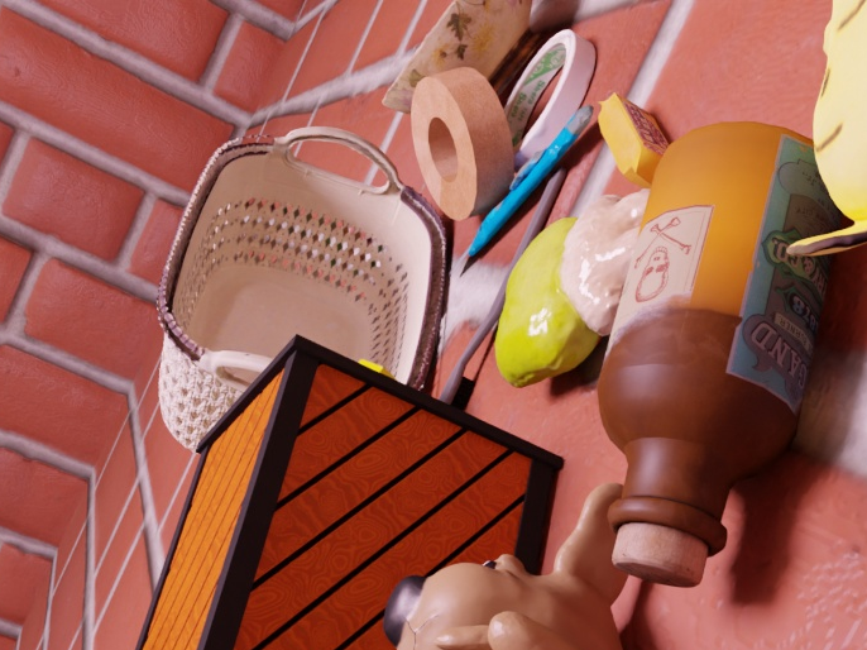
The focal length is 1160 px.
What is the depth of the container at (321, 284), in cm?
81.1
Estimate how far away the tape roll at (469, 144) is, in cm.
76.0
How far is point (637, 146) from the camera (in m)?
0.570
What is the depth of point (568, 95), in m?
0.741
